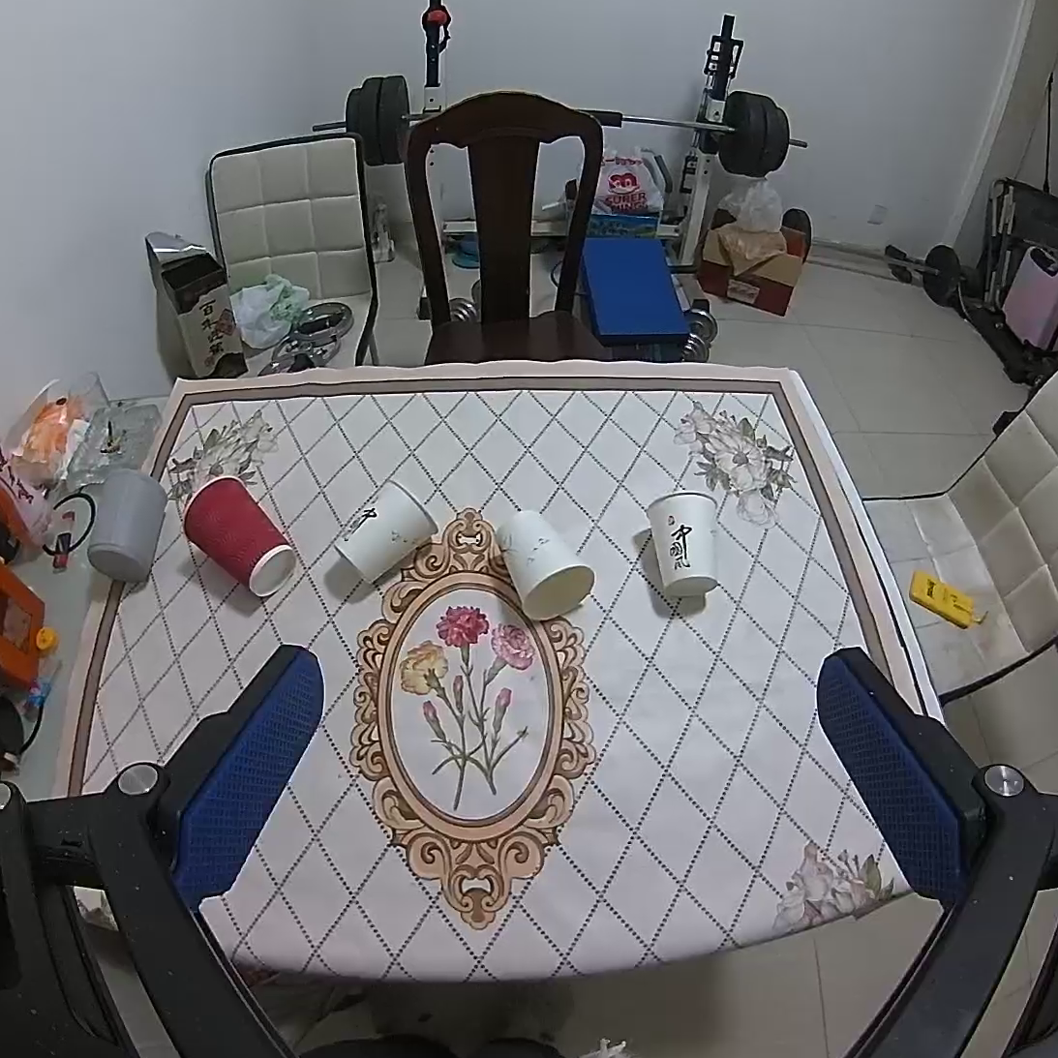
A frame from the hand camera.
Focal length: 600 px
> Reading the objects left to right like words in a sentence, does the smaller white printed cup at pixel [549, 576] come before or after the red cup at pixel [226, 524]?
after
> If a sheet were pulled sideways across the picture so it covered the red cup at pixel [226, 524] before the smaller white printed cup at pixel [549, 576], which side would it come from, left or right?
left
